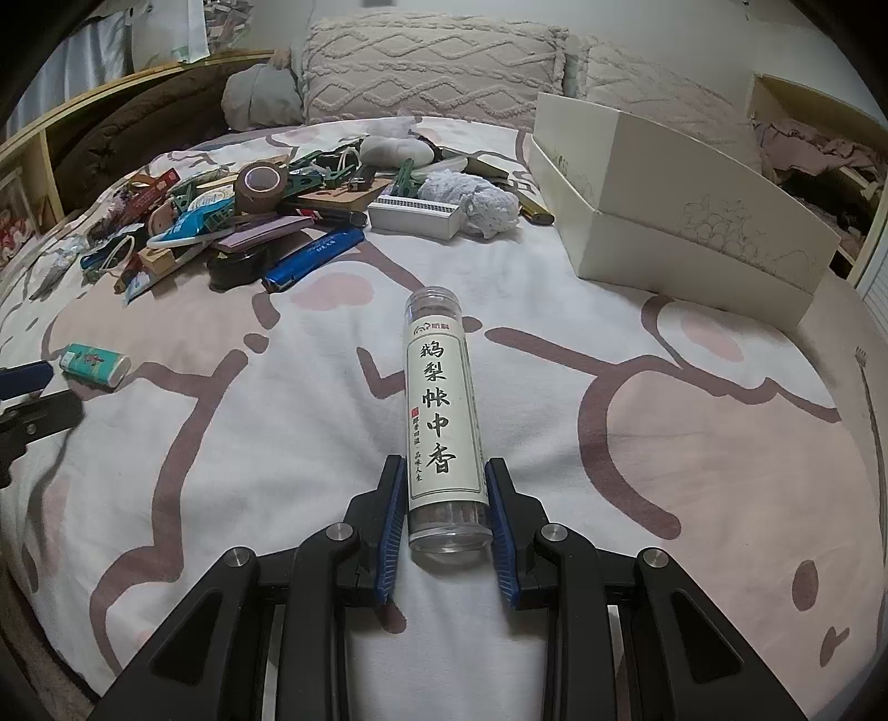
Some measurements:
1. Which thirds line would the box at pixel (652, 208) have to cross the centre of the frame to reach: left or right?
left
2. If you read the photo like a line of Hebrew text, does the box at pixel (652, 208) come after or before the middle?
before
